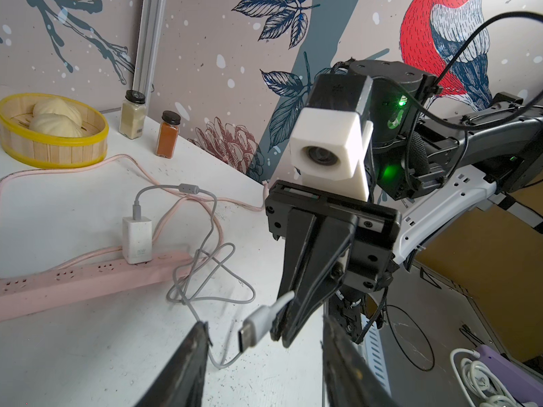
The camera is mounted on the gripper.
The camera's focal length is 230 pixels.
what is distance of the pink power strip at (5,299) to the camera That's 23.7 centimeters.
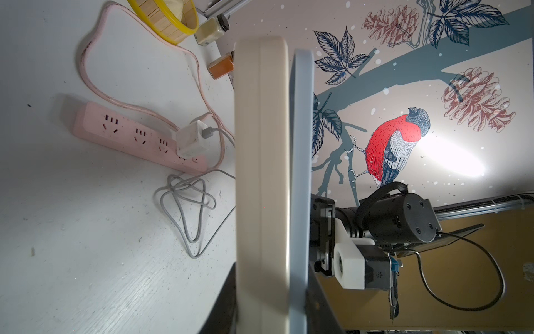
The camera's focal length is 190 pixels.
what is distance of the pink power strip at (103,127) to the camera That's 25.4 centimeters.
